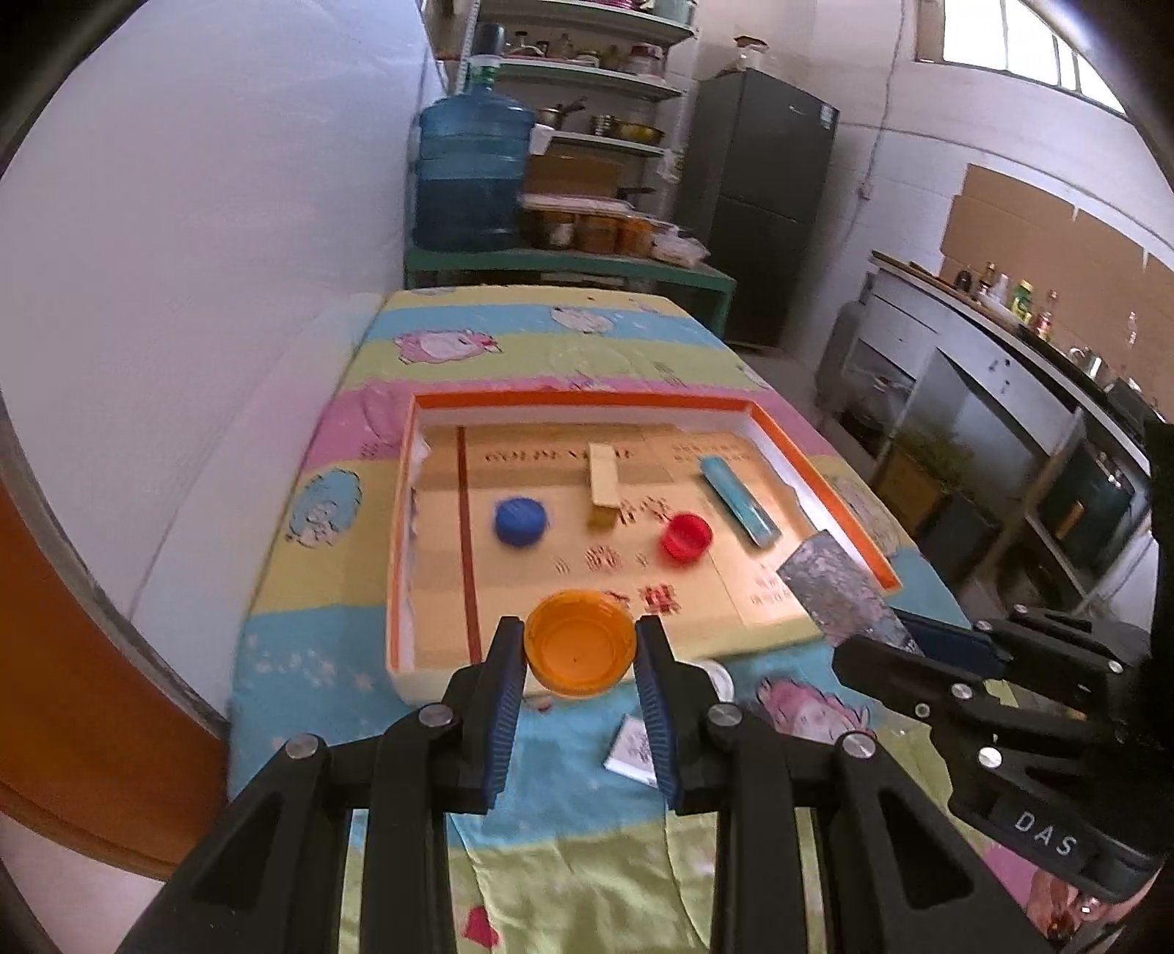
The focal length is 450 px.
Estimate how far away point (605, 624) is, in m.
0.125
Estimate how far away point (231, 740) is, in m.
0.147
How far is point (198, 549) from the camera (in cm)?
16.0
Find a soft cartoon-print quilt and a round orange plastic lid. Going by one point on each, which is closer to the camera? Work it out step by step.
Soft cartoon-print quilt: pixel (308, 646), depth ≈ 19.3 cm
Round orange plastic lid: pixel (580, 652), depth ≈ 12.1 cm
Compare the depths: 12.1 < 19.3
Closer: round orange plastic lid
